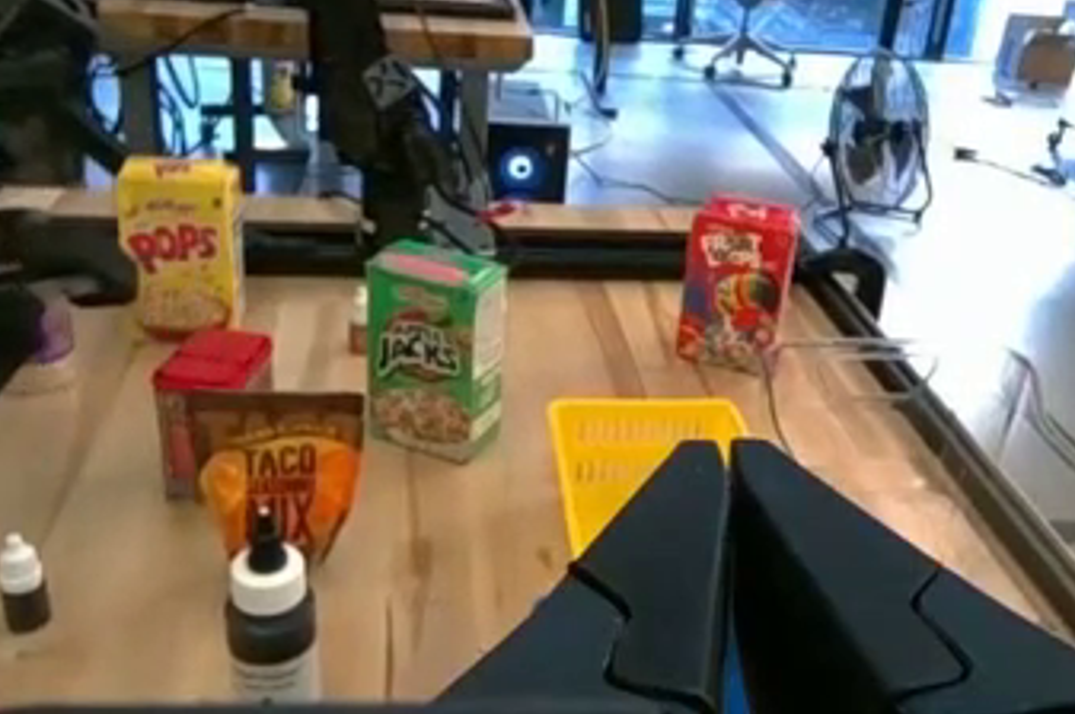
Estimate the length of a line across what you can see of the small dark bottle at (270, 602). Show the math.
Real size ~ 2.9 cm
Edge pixels: (231, 602), (311, 602)
Size in the image = 311 - 231 = 80 px
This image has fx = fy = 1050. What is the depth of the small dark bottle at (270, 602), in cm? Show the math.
Depth = focal length * real size / size in the image = 1050 * 2.9 / 80 = 38.1 cm
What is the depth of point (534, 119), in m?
2.611
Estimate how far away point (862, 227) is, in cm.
335.1
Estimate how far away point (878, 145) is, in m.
3.306
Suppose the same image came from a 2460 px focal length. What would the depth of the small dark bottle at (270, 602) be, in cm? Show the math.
Depth = focal length * real size / size in the image = 2460 * 2.9 / 80 = 89.2 cm
